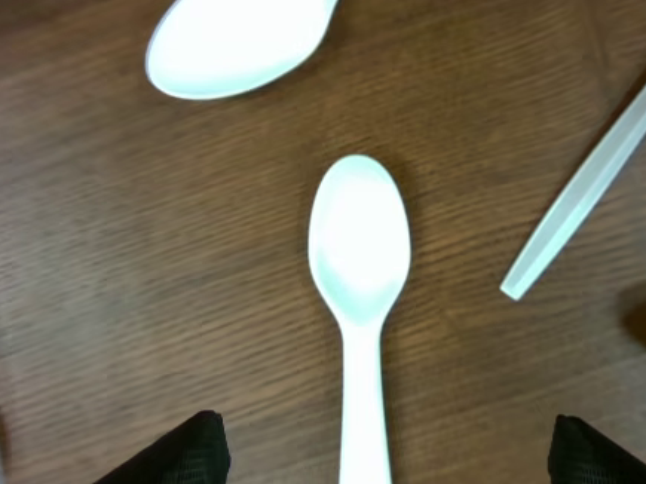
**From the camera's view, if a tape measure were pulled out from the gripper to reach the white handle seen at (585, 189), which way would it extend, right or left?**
Right.

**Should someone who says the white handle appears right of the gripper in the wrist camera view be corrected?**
No.

